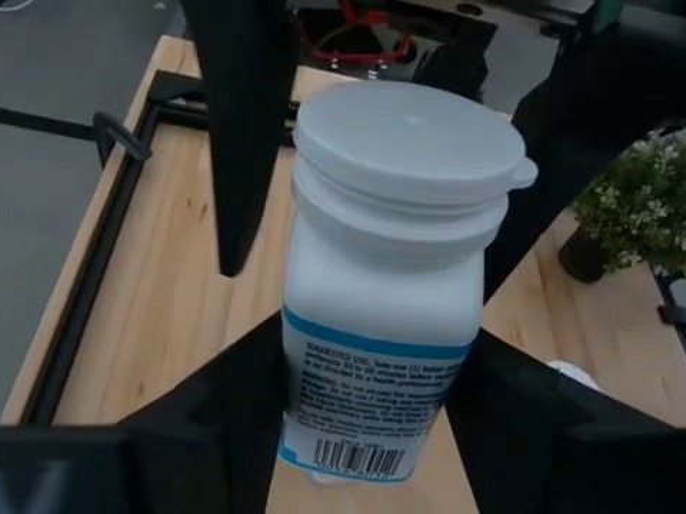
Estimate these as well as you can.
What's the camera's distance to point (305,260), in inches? ~3 inches
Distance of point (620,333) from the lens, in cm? ~61 centimeters
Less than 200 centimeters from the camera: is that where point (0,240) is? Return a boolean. True
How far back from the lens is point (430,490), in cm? ~29 centimeters
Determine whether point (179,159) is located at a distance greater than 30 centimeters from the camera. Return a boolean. True
